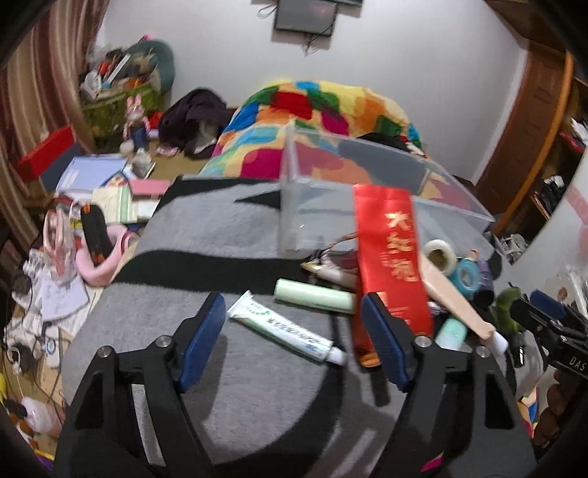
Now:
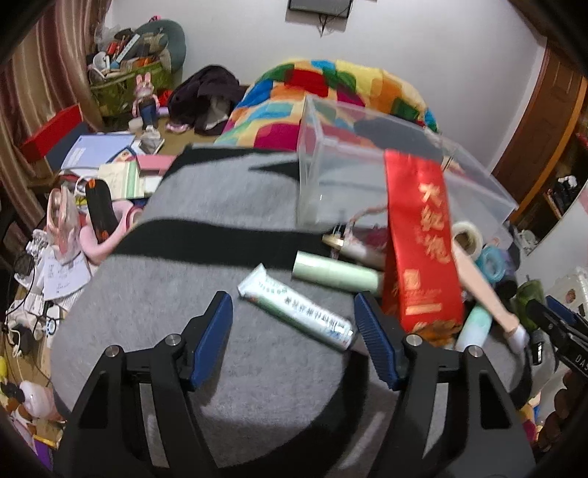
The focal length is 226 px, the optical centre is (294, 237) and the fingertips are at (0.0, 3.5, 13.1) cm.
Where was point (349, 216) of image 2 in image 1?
[327, 243]
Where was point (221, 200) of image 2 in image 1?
[211, 231]
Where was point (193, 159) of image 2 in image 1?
[184, 191]
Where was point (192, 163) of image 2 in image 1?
[183, 195]
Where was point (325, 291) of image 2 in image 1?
[304, 311]
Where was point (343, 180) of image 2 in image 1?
[322, 208]
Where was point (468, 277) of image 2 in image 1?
[440, 291]
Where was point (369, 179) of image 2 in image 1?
[347, 206]
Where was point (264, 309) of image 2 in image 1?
[250, 328]
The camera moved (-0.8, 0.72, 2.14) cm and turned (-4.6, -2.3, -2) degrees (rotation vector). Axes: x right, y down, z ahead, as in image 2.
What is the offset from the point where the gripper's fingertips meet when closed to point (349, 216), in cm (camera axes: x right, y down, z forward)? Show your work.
In image 1: (327, 243)
Lens distortion: too large to triangulate
Estimated depth ≈ 18.9 cm
Right of the camera = (x - centre x) * depth / focal length = (349 - 294) * 18.9 / 226 = 4.6 cm
Down from the camera = (y - centre y) * depth / focal length = (216 - 237) * 18.9 / 226 = -1.8 cm
From the fingertips = (right, down, depth) - fingertips = (4.6, -1.8, 18.9) - (0.0, 3.5, 13.1) = (4.6, -5.3, 5.8) cm
Is that point where the fingertips would close? no
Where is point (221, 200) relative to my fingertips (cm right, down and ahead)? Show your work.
In image 1: (211, 231)
Lens distortion: too large to triangulate
Estimated depth ≈ 18.5 cm
Right of the camera ≈ -6.2 cm
Down from the camera ≈ -3.2 cm
From the fingertips = (right, down, depth) - fingertips = (-6.2, -3.2, 18.5) - (0.0, 3.5, 13.1) = (-6.2, -6.7, 5.4) cm
Is that point where the fingertips would close? no
